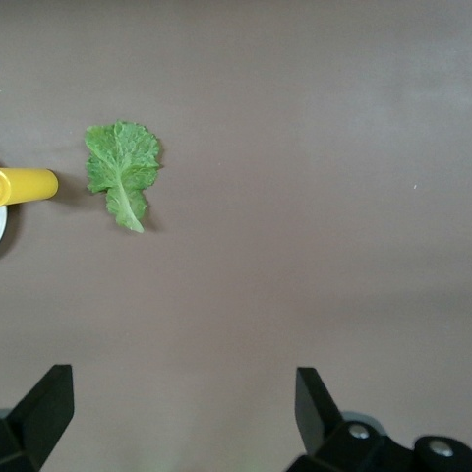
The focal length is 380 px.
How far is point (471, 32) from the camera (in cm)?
53.8
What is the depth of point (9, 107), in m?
0.58
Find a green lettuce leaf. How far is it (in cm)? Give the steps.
Location: (122, 166)
Endpoints: (121, 121), (121, 225)
Apparent span = 225 - 121 = 104 px
Actual span ≈ 15.7 cm
Distance = focal length · actual span / apparent span = 380 · 15.7 / 104 = 57.4 cm
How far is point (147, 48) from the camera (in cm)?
56.1
